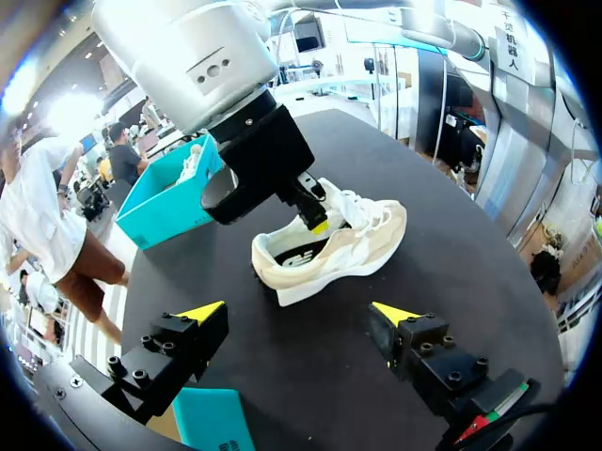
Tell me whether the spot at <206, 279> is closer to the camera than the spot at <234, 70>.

no

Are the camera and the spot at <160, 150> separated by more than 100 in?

no

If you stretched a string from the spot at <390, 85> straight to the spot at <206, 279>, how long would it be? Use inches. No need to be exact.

121 in

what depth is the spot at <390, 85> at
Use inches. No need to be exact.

79 in

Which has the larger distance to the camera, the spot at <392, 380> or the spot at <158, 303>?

the spot at <158, 303>

